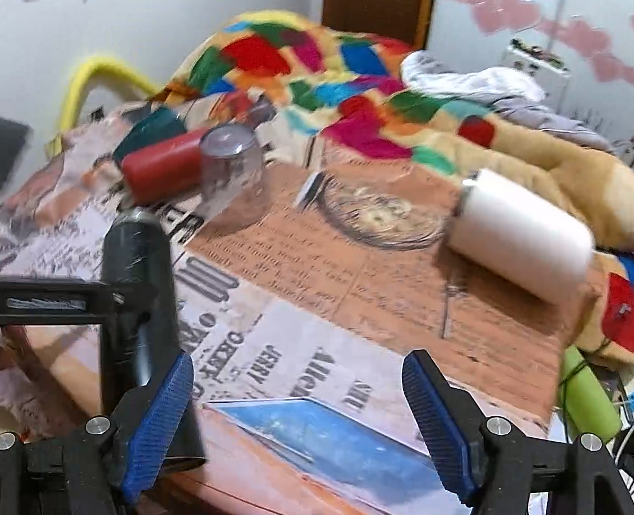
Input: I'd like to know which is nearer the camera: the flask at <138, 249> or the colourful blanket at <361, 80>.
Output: The flask
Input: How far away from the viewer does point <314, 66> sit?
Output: ~82.0 centimeters
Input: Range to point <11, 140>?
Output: ~10.9 centimeters
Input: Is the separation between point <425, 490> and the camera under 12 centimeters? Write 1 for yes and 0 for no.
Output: 0
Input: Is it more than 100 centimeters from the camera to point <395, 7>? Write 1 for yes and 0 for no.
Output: 1
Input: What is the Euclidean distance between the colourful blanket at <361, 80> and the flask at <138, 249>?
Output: ~78.5 centimeters
